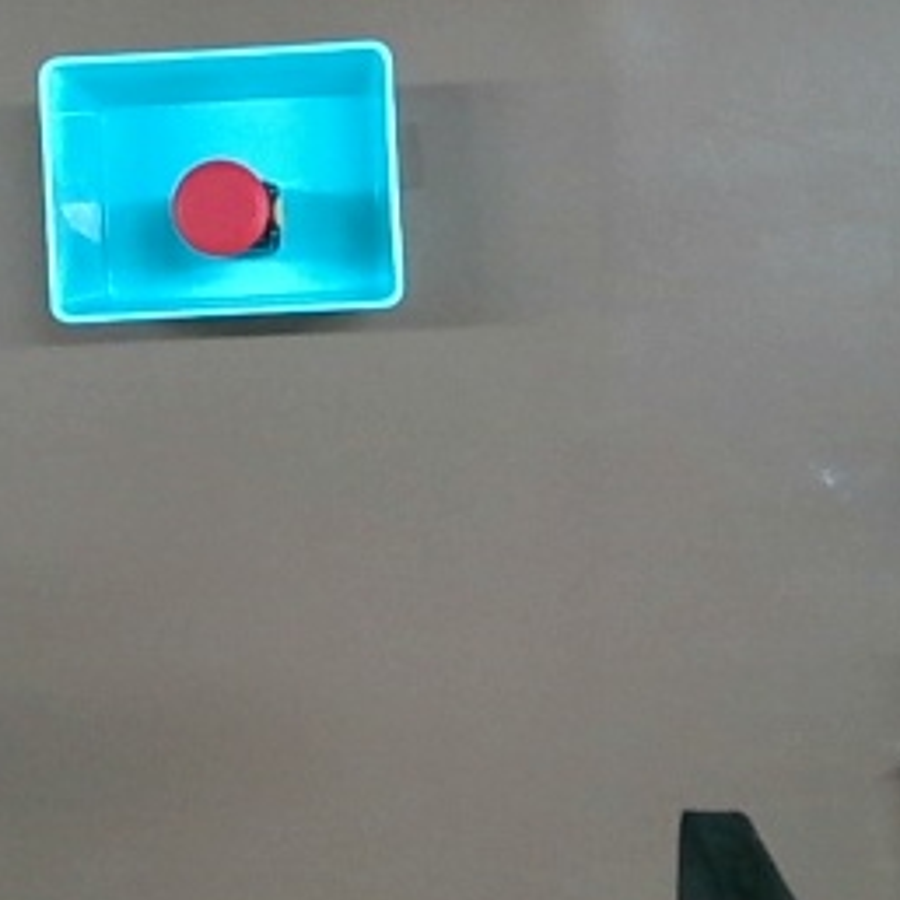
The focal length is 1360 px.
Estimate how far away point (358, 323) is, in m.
0.62
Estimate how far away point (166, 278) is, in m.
0.62
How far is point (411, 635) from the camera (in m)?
0.62
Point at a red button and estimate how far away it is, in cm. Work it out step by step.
Pixel: (225, 208)
Edges: (173, 206), (271, 206)
Span in pixels = 271 - 173 = 98 px
Actual span ≈ 3.9 cm
Distance = focal length * actual span / span in pixels = 1360 * 3.9 / 98 = 54.1 cm
